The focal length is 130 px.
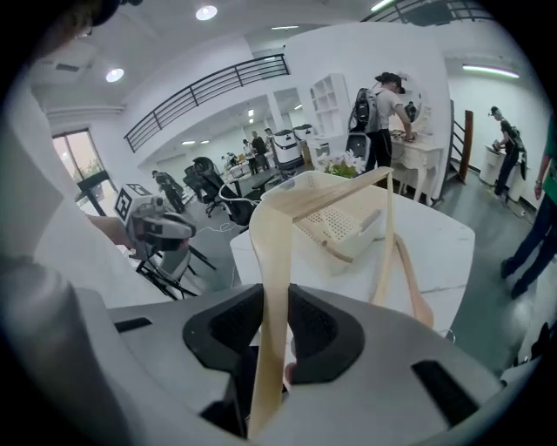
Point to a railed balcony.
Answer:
[209, 91]

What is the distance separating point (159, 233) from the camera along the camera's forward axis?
199 millimetres

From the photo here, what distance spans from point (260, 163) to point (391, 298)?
452.0 centimetres

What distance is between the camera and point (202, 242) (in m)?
2.077

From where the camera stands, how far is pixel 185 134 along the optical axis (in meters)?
3.281

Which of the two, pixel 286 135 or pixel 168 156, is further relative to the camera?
pixel 168 156

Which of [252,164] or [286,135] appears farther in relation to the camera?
[252,164]

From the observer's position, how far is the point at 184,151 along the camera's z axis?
3.708 meters

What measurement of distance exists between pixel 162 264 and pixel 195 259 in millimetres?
1075

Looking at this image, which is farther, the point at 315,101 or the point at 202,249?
the point at 315,101

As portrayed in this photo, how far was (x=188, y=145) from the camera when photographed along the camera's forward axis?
3.660 metres

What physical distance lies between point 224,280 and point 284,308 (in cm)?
151.9

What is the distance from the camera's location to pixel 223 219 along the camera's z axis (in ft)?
8.184

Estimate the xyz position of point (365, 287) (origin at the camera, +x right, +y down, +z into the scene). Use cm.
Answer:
(21.3, 16.3, 26.3)

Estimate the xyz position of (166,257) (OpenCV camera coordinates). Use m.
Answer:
(-0.877, 0.288, 0.832)

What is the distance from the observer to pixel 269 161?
4.109 metres

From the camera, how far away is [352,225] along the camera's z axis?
1.366ft

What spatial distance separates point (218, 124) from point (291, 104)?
8.148 ft
